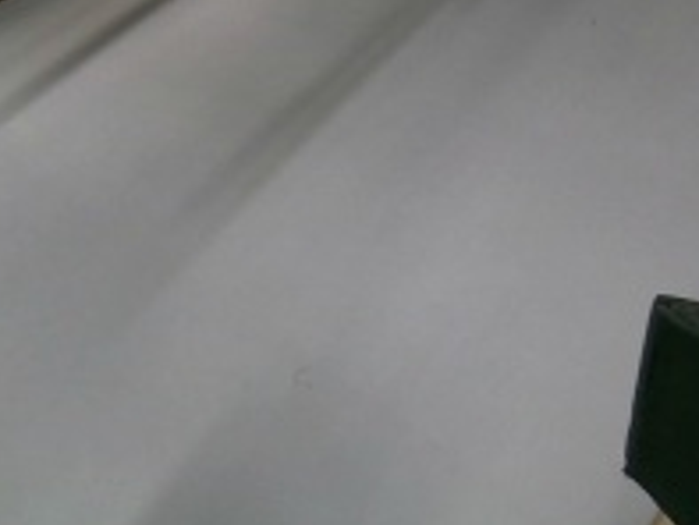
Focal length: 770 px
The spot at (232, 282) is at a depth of 7.1 in.
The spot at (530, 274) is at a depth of 7.7 in.
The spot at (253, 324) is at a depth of 6.9 in.
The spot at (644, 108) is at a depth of 9.4 in.
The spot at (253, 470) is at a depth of 6.1 in.
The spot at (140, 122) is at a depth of 8.1 in.
